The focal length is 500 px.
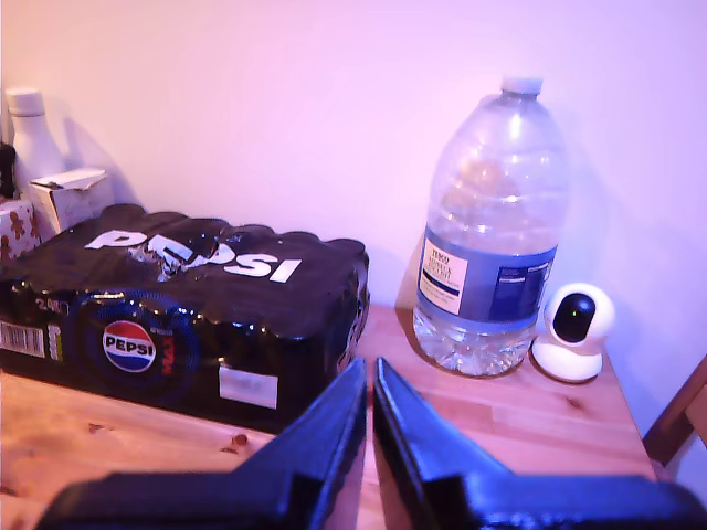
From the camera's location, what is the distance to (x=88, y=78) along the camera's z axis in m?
0.699

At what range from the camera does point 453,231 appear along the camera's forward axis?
55.1 cm

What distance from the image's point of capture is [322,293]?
1.782 feet

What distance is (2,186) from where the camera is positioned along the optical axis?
69.3 centimetres

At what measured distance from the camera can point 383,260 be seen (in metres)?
0.716

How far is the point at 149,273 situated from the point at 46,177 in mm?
301

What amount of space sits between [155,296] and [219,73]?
0.317 metres

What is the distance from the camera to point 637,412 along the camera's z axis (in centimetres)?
71.6

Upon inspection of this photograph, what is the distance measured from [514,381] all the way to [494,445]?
11.9 centimetres

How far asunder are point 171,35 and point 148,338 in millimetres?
397

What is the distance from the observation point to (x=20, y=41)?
69.6cm

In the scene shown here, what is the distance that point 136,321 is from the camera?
498 millimetres

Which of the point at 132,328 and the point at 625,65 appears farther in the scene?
the point at 625,65

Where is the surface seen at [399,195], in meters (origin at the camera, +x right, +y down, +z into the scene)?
(0.051, -0.096, 0.669)

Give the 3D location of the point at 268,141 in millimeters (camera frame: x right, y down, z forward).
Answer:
(-125, -170, 677)

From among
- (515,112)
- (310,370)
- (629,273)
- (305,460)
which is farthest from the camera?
(629,273)

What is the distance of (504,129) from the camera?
0.517 m

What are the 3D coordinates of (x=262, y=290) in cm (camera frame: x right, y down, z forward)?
(-10.6, 2.5, 53.5)

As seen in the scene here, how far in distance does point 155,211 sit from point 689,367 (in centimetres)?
79.3

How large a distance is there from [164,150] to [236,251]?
8.68 inches

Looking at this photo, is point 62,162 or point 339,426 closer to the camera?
point 339,426

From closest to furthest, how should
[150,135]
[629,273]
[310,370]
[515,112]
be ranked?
[310,370]
[515,112]
[629,273]
[150,135]

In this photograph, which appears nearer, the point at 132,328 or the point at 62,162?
the point at 132,328
